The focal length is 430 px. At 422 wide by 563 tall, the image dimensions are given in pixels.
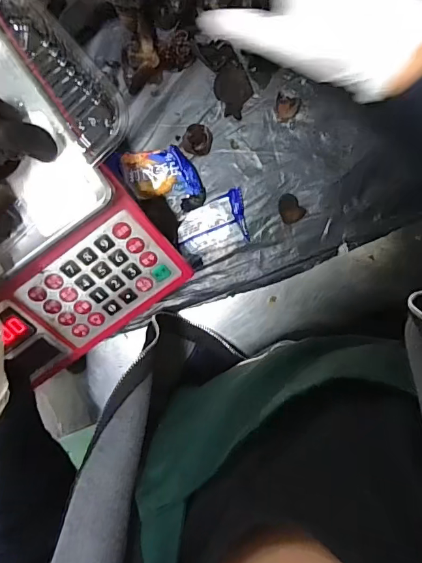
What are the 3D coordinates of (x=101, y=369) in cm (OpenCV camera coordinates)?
(-11.0, 8.8, 43.8)

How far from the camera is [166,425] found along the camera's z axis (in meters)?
0.329

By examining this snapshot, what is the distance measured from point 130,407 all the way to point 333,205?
0.817ft

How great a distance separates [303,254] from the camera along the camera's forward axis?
1.331ft

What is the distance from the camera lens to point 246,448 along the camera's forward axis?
0.258 m

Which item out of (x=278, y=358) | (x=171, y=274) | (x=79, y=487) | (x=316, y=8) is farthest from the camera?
(x=171, y=274)

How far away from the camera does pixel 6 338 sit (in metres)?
0.374

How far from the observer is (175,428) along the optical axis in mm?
316

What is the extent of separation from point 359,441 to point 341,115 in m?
0.279

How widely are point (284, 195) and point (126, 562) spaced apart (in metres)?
0.304

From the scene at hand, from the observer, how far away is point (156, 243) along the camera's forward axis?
0.360 meters

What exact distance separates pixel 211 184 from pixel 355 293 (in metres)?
0.172

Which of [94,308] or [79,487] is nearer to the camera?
[79,487]

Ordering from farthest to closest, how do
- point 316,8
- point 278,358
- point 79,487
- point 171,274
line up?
point 171,274
point 278,358
point 79,487
point 316,8

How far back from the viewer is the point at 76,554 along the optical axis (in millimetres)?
261

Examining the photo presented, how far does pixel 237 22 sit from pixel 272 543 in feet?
1.016

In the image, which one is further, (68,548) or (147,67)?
(147,67)

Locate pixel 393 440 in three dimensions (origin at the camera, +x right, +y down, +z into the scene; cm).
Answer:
(9.6, 8.2, 22.9)

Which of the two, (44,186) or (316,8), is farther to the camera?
(44,186)

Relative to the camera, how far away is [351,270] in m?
0.406

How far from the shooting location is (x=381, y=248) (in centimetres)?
39.8

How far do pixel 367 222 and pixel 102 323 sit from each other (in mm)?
259

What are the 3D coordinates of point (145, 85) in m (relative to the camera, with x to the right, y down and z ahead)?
(-0.062, -0.185, 0.394)
